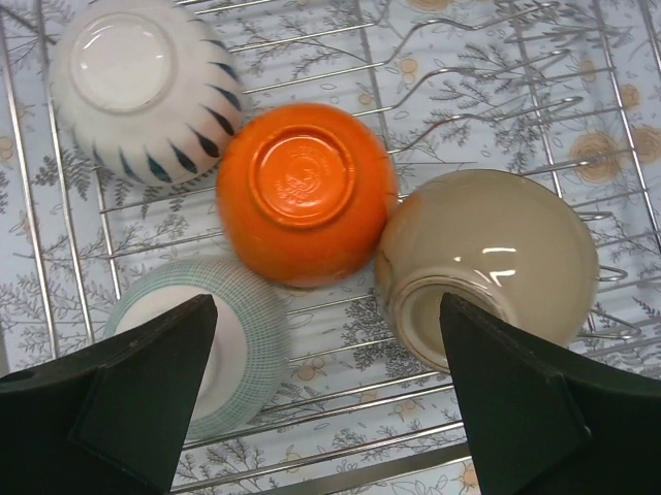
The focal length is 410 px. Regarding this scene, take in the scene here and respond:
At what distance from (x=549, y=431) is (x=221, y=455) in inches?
10.04

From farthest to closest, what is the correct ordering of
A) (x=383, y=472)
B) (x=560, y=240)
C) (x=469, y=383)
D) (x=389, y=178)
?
(x=383, y=472) > (x=389, y=178) > (x=560, y=240) > (x=469, y=383)

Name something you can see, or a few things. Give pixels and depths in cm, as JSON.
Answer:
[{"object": "pale green bowl", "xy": [254, 342], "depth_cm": 21.8}, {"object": "orange bowl", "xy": [307, 190], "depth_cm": 20.9}, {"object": "beige bowl", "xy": [485, 263], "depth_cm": 16.8}]

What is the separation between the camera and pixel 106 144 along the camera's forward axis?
0.722 feet

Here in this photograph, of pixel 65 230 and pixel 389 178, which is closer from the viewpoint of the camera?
pixel 389 178

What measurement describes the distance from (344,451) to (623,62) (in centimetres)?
35.8

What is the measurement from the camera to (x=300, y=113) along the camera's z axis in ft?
0.713

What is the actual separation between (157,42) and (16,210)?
16.8cm

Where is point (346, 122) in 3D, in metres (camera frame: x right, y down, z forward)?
(0.009, -0.071, 0.223)

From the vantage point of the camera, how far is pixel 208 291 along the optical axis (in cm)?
21.7

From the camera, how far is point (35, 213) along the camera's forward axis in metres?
0.282

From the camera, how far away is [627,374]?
3.01 inches

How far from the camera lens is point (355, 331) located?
0.286 meters

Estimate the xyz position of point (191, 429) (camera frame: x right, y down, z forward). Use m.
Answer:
(-0.073, 0.093, 0.211)

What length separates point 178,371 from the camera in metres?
0.113

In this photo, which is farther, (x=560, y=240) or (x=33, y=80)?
(x=33, y=80)

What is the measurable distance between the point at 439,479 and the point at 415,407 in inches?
2.05

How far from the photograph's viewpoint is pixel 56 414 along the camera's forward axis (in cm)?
6.4
